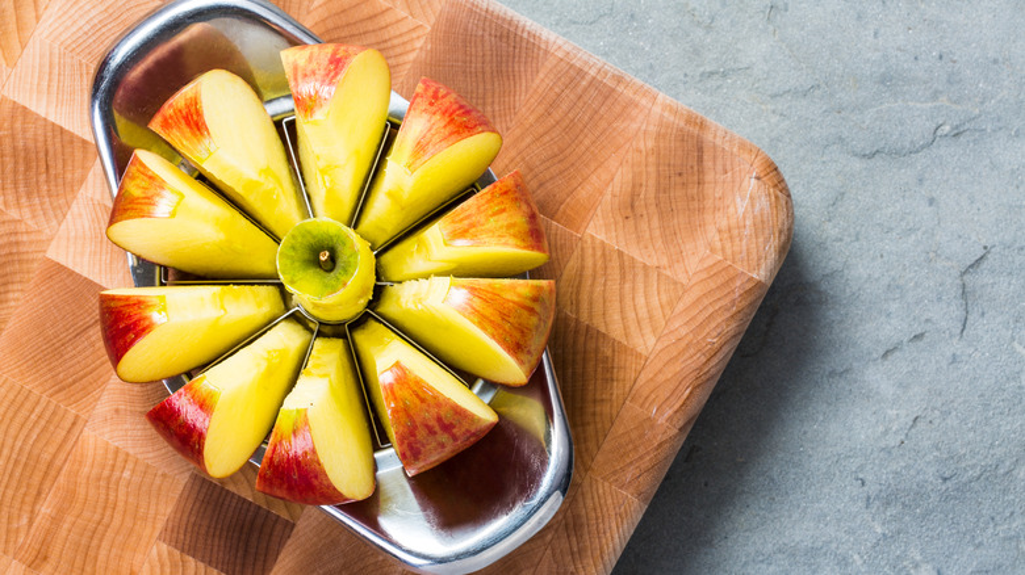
The true width of the green apple core at [327, 269] is 2.2 centimetres.
Seen from the camera, the apple wedge at [476, 322] lies at a depth of 34.2 centimetres.
A gripper closing on the apple wedge at [476, 322] needs an opening of about 2.4 centimetres.
